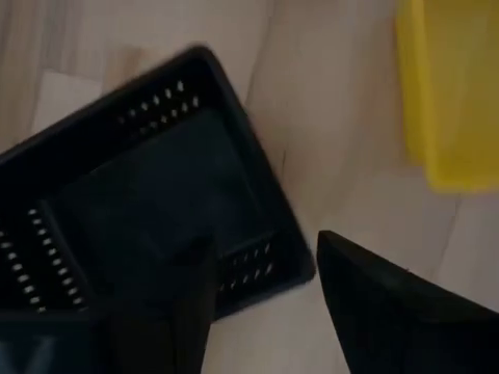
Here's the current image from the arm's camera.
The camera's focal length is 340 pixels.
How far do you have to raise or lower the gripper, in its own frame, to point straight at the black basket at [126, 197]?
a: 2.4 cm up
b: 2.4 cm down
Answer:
b
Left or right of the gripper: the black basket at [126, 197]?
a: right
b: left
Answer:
b
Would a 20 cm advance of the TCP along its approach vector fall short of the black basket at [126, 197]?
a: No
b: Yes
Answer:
a
